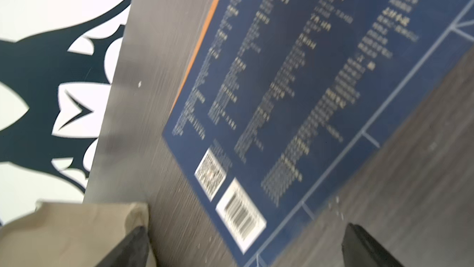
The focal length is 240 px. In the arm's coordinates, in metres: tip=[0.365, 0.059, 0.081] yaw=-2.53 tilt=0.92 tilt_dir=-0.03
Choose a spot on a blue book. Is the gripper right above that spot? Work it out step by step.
Blue book: at (327, 51)
Spot straight below the gripper: (335, 195)
Error right in the image ~ -0.005 m
Error up in the image ~ 0.080 m
Image right, in the arm's axes = (cos(yaw), sin(yaw)) = (cos(-2.53), sin(-2.53)) = (-0.819, -0.574)
Image up, in the arm's axes = (-sin(yaw), cos(yaw)) = (0.574, -0.819)
Move = error right * image right + error up * image up = -0.005 * (-0.819, -0.574) + 0.080 * (0.574, -0.819) = (0.050, -0.063) m
Target = tip + move = (0.365, 0.059) + (0.050, -0.063) = (0.415, -0.004) m
Distance to move = sqrt(0.050**2 + (-0.063)**2) = 0.080 m
Lined up (within 0.02 m)? 0.080 >= 0.02, so no
